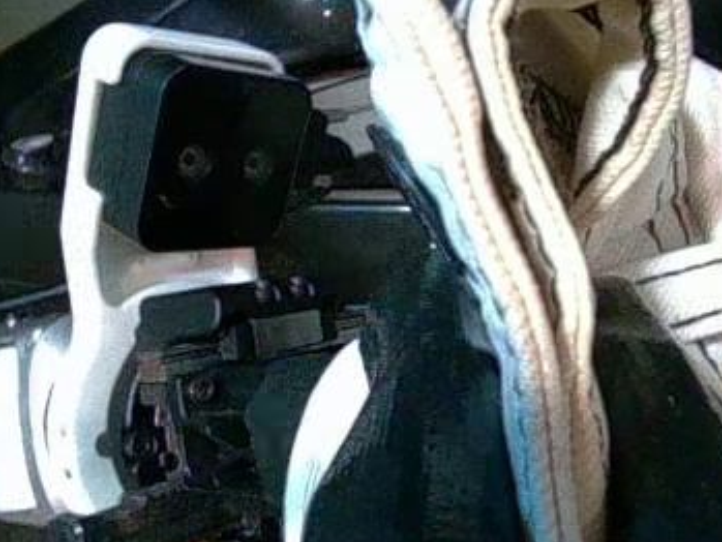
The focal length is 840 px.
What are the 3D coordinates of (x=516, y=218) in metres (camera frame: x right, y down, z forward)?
(0.011, -0.004, 0.061)

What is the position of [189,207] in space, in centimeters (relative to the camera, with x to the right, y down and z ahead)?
(-3.7, -1.4, 18.6)

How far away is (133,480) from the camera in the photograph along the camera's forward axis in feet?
0.642

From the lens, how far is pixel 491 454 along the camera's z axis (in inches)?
2.33

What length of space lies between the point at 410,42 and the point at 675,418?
0.112ft

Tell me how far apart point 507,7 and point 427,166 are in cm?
1.4

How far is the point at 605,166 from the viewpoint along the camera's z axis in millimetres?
73

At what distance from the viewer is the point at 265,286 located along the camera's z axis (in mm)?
205

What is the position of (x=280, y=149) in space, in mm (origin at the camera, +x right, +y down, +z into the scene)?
(-19, -29, 199)

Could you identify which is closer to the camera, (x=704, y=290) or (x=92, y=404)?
(x=704, y=290)

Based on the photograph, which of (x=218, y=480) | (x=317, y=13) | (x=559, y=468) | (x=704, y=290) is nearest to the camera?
(x=559, y=468)

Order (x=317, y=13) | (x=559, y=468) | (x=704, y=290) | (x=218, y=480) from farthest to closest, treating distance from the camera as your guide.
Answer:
(x=317, y=13), (x=218, y=480), (x=704, y=290), (x=559, y=468)

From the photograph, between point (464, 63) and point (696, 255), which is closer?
point (464, 63)

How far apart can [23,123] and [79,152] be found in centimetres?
41.3

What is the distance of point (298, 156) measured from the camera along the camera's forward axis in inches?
8.02

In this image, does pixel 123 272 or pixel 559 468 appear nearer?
pixel 559 468

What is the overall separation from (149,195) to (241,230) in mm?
28

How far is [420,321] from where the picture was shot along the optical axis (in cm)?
6.7

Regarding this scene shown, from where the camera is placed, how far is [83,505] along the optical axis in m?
0.200

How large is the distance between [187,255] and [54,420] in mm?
47

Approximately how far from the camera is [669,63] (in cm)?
7.0

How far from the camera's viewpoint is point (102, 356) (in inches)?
7.47
